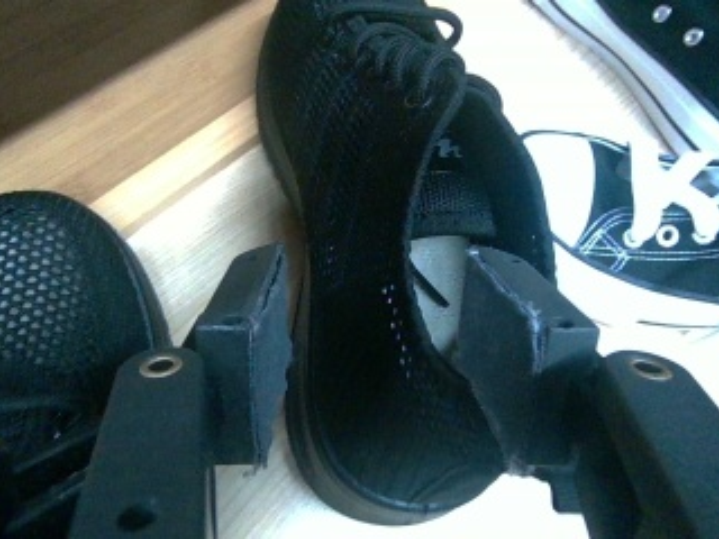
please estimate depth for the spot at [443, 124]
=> Its depth is about 136 millimetres.
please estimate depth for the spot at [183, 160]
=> Its depth is about 237 millimetres.
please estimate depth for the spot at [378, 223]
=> Its depth is about 148 millimetres.
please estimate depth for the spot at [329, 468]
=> Its depth is about 168 millimetres.
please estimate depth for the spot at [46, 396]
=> Its depth is about 128 millimetres.
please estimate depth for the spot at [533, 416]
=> Its depth is about 79 millimetres.
